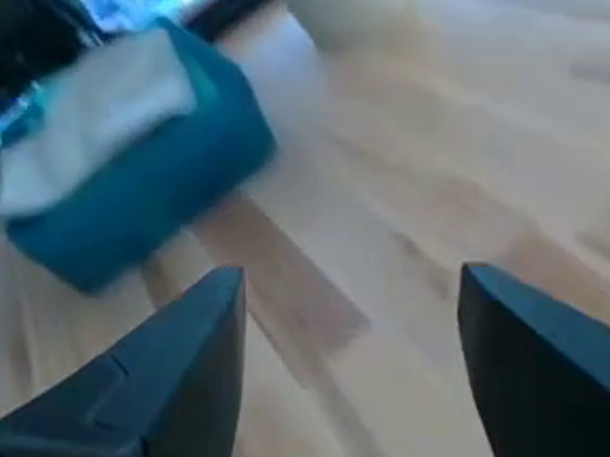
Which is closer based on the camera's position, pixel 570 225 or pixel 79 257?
pixel 570 225

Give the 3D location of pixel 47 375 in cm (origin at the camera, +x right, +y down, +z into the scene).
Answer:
(-15.5, 8.8, 41.8)

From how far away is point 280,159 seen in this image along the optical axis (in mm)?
466

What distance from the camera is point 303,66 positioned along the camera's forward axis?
1.803 feet

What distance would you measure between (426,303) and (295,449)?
8.5cm

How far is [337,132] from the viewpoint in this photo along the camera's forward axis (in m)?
0.454

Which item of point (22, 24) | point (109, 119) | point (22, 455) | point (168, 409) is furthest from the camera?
point (22, 24)

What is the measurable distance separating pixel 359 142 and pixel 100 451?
39.3cm

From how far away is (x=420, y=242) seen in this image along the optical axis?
0.345 metres

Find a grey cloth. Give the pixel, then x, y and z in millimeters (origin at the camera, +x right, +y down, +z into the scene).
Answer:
(102, 119), at (-141, -76, 473)

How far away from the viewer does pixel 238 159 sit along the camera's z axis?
45.5cm

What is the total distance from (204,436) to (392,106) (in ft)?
1.260

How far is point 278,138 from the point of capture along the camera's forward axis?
48.5cm

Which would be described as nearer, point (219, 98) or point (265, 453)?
point (265, 453)

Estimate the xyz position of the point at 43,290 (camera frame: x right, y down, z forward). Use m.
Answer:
(-0.188, 0.044, 0.496)

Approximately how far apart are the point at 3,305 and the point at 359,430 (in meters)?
0.331

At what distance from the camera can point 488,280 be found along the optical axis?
10.0 centimetres

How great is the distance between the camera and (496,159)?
1.180ft
